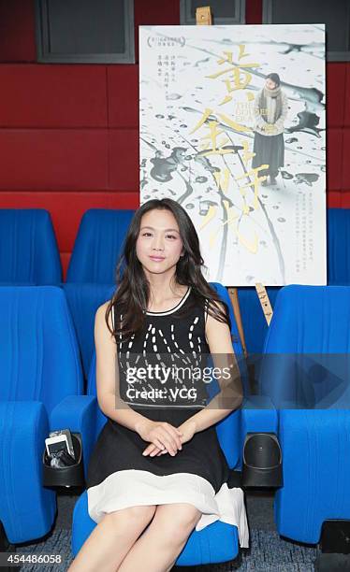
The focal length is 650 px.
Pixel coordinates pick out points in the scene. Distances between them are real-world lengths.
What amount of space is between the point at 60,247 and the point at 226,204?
172cm

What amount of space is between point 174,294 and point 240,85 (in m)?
1.17

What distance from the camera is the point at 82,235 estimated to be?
3.40 meters

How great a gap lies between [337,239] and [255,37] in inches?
48.9

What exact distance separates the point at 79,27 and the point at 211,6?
2.50 feet

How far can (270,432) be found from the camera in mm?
1470

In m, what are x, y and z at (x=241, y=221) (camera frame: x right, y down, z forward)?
(0.26, -0.25, 2.52)

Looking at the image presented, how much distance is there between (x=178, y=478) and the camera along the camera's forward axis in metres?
1.41

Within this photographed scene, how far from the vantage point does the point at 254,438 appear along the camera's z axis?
1.46 meters

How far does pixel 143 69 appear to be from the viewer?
99.3 inches

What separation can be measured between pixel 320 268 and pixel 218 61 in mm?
902

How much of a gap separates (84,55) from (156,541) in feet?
10.1

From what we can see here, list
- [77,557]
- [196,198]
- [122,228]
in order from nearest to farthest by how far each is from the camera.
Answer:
[77,557] → [196,198] → [122,228]

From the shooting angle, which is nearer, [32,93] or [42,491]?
[42,491]

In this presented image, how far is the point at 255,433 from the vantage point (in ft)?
4.82

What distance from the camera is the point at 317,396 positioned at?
5.91 ft

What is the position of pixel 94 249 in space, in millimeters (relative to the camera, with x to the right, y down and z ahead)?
(-418, -191, 3375)

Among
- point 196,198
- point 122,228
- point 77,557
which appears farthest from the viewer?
point 122,228

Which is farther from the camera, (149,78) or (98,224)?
(98,224)

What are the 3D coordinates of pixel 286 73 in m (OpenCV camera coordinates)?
(0.43, -0.83, 2.54)

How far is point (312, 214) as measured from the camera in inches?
100

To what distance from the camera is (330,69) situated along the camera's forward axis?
12.3 feet

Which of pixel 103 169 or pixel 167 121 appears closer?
pixel 167 121
